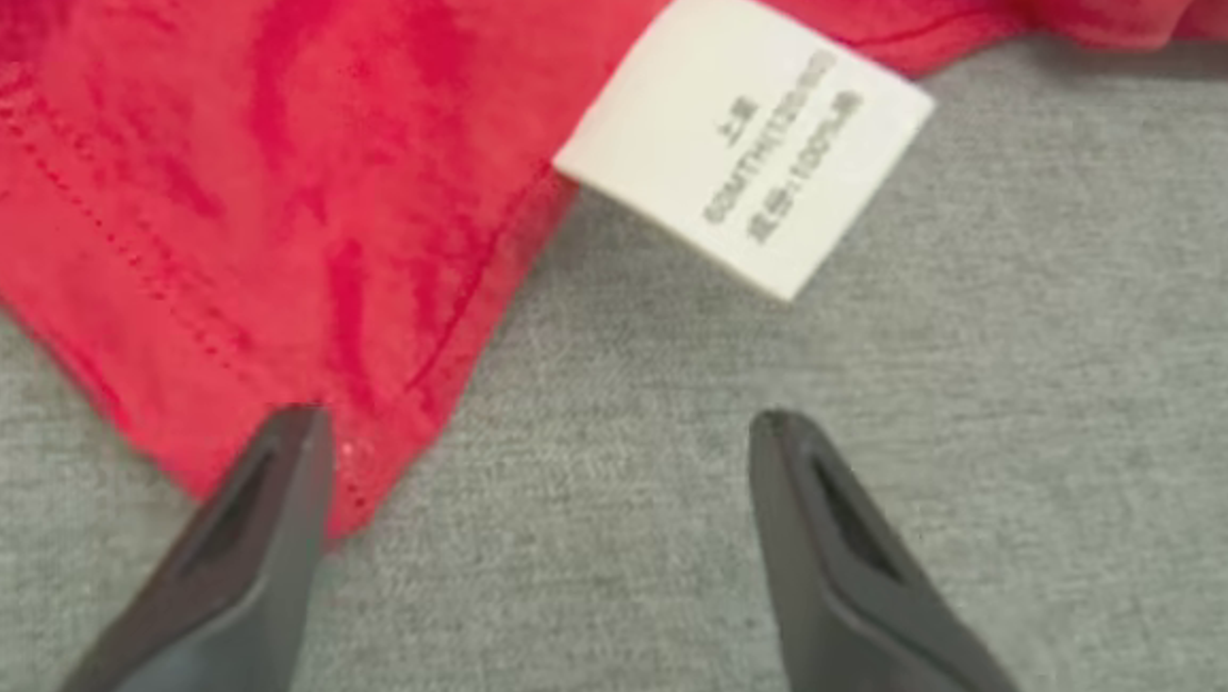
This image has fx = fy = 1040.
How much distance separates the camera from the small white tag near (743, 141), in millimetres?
~104 mm

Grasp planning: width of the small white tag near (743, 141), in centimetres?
~3.0 cm

